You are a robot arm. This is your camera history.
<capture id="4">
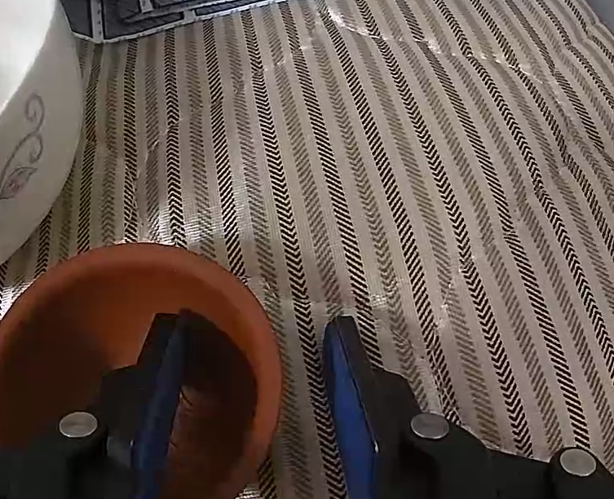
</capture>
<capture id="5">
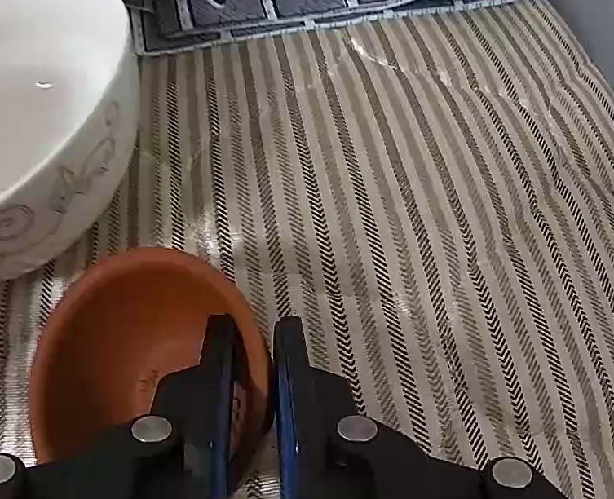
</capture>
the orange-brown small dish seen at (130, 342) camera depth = 4.8 inches.
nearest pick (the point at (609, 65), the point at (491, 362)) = The point at (491, 362).
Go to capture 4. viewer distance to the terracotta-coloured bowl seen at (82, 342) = 4.5 inches.
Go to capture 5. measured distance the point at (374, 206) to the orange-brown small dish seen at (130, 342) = 3.6 inches.
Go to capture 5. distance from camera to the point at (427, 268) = 6.2 inches.
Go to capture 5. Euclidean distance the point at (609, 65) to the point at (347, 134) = 11.7 inches.
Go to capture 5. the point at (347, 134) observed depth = 7.2 inches.
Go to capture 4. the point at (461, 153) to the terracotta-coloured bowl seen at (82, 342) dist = 4.8 inches.
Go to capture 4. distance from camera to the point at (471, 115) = 6.2 inches.
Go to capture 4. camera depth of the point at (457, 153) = 6.0 inches.
